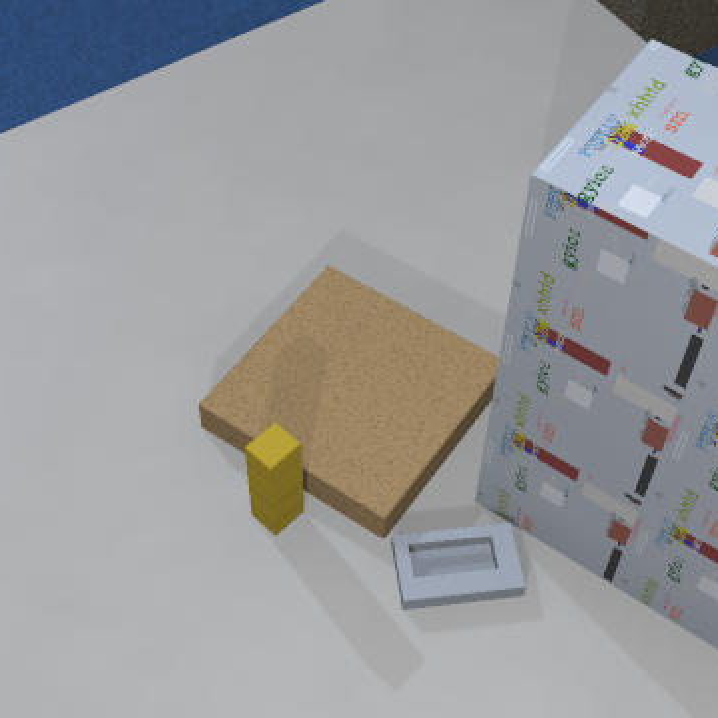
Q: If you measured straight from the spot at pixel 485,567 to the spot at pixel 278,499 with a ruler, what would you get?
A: 0.116 m.
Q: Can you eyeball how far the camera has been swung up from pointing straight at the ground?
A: 36 deg.
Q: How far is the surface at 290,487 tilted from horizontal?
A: 90 deg.
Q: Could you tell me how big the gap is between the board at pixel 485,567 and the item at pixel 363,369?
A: 0.005 m.
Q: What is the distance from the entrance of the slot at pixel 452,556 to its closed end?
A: 0.009 m.
